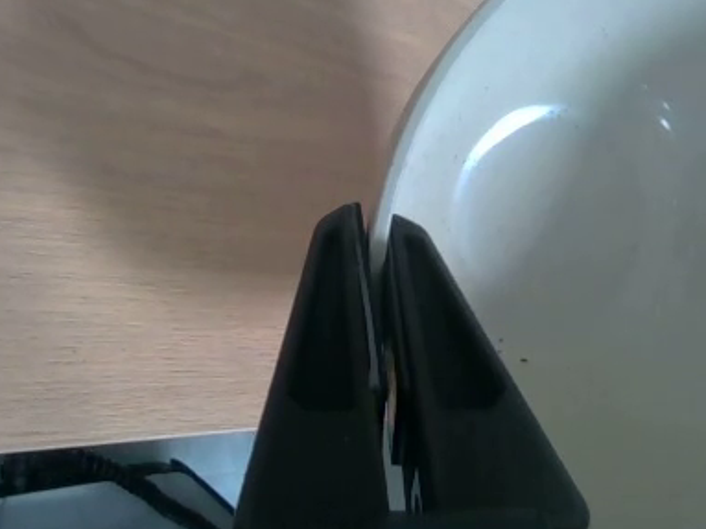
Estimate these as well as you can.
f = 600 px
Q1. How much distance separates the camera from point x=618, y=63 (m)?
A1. 0.159 metres

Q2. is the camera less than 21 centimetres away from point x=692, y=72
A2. Yes

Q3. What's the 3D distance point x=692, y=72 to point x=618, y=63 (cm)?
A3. 2.1 centimetres

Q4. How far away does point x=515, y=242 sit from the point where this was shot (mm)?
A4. 176 millimetres

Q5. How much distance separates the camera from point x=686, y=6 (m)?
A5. 0.145 metres

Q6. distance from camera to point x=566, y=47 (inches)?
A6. 5.9 inches

